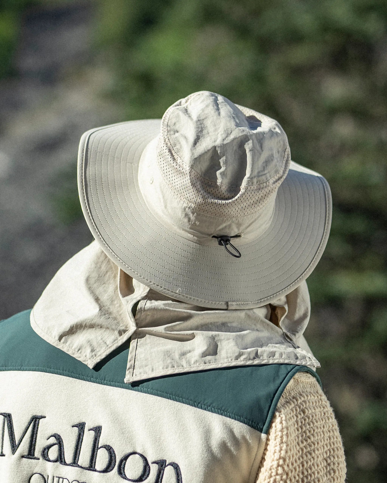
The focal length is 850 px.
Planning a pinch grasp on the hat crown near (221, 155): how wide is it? 6.2 inches.
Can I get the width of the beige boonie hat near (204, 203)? 12.8 inches.
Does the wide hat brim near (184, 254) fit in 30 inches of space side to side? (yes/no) Yes.
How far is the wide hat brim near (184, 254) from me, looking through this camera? 41.8 inches.
